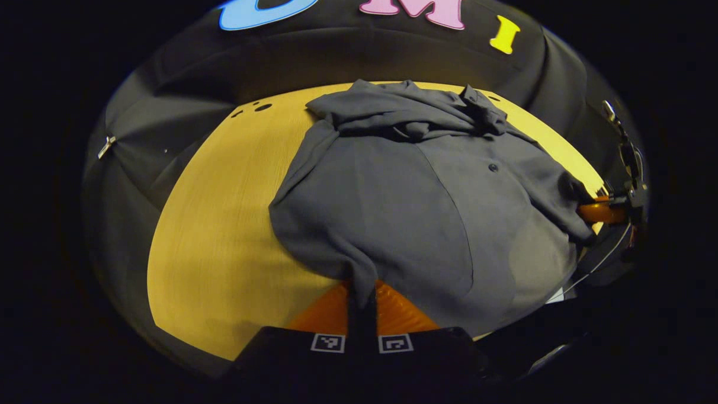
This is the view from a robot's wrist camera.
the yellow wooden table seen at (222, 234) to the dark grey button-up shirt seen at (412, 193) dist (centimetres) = 22.0
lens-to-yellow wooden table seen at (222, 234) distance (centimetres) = 17.3
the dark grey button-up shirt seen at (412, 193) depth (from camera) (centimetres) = 19.4
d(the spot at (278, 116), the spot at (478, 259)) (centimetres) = 47.7
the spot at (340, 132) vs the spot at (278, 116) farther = spot at (278, 116)
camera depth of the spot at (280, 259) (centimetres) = 15.5
